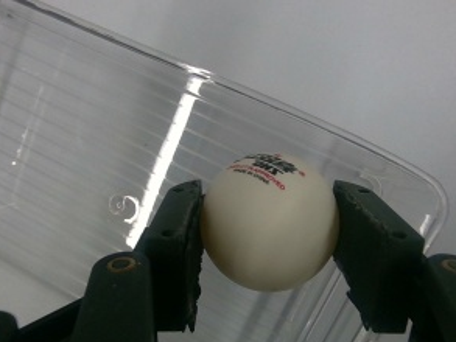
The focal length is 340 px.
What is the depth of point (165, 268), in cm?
6.9
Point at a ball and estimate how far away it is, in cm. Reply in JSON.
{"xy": [270, 224], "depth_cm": 7.2}
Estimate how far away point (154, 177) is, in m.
0.198
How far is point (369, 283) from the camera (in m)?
0.070
